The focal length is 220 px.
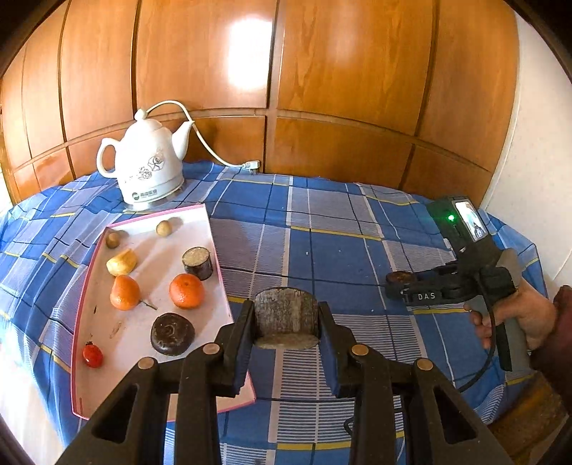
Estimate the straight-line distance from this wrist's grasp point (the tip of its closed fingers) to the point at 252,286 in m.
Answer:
0.146

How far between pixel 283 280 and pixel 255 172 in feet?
1.151

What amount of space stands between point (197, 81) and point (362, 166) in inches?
19.15

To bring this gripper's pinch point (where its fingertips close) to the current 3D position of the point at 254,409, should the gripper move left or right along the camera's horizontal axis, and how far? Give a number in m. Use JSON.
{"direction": "left", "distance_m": 0.027}

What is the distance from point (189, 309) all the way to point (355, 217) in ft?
1.117

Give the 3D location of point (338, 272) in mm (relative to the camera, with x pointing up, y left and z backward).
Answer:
(-33, -77, -306)

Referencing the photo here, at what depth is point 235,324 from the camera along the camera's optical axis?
0.300 feet

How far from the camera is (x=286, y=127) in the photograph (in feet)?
1.579

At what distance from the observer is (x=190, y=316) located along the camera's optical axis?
22.3 centimetres

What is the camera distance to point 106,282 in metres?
0.236

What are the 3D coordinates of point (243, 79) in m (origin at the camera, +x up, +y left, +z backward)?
(0.398, 0.095, -0.394)

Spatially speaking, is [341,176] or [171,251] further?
[341,176]

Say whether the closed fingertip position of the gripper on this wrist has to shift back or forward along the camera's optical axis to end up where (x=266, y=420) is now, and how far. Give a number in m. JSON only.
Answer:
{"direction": "forward", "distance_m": 0.022}

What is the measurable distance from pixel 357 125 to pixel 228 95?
32.6 centimetres

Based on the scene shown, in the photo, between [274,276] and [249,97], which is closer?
[274,276]

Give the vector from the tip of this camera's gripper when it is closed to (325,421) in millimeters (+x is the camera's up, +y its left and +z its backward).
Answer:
(-123, -38, -24)

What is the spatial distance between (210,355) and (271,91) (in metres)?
0.544

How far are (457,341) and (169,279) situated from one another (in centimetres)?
40.5

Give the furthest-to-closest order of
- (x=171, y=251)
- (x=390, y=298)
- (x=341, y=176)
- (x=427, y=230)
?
(x=341, y=176) → (x=427, y=230) → (x=171, y=251) → (x=390, y=298)

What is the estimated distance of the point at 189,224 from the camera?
343 millimetres

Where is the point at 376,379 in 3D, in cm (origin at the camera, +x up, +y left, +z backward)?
(-4.2, -3.0, -5.8)

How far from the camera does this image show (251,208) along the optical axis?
40.1 centimetres

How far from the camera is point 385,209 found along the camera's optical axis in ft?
1.509

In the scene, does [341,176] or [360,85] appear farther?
[341,176]

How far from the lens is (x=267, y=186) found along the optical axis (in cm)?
47.8

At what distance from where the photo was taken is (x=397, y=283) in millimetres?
262

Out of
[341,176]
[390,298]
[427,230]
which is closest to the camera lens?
[390,298]
